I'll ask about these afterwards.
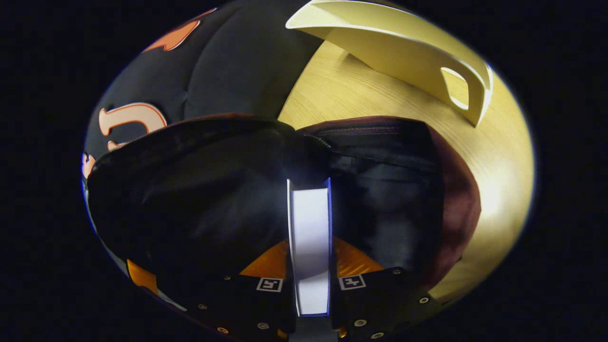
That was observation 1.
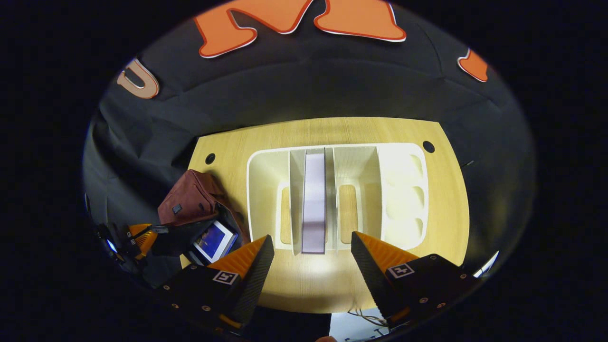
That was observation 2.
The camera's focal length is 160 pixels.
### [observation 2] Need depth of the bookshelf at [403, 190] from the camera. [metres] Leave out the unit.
0.233

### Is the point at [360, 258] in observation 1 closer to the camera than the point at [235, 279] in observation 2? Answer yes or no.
No.

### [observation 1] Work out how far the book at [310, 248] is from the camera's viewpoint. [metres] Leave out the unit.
0.110

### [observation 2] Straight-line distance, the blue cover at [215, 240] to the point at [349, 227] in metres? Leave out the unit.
0.399

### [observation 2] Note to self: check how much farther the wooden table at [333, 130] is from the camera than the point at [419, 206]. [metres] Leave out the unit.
0.284

